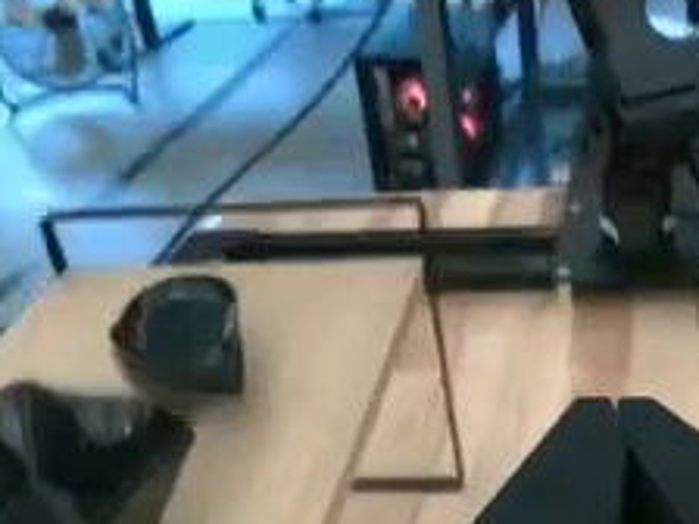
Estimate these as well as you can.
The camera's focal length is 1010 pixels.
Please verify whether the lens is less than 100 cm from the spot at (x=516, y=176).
nope

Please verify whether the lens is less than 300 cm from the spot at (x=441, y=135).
yep

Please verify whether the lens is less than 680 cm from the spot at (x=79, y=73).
yep

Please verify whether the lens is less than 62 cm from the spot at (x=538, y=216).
nope

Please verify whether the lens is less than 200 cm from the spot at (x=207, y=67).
nope

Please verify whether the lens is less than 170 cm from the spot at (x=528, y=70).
nope

